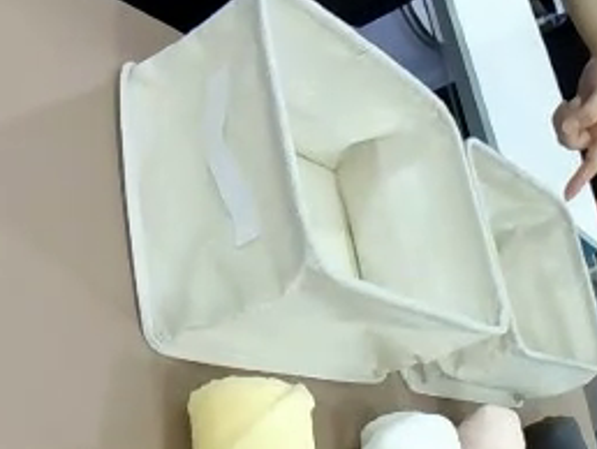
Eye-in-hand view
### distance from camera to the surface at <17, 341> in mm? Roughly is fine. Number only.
436

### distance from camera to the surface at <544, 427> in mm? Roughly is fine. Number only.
890

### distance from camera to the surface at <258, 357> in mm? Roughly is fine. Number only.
569

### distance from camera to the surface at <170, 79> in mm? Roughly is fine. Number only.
583

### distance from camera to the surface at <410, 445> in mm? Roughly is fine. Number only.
601

